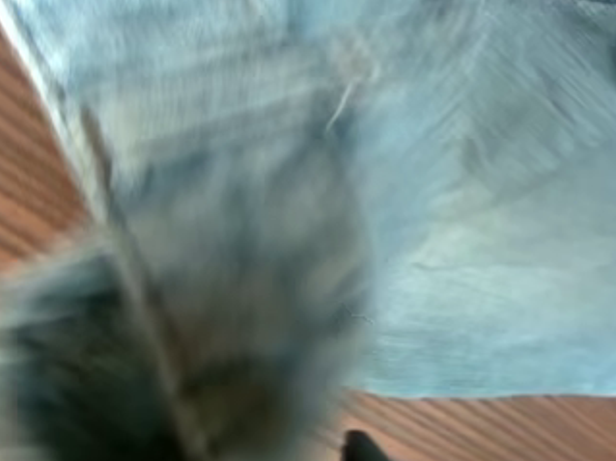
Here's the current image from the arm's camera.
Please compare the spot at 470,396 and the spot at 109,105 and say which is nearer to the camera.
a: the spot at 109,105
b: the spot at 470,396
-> a
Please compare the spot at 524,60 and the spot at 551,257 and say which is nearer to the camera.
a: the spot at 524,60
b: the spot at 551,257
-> a
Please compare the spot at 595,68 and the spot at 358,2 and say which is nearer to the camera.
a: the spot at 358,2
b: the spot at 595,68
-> a
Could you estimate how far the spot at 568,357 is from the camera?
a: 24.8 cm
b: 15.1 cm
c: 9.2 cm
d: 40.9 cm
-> d
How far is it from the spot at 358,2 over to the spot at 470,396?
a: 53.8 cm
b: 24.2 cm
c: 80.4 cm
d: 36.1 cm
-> b
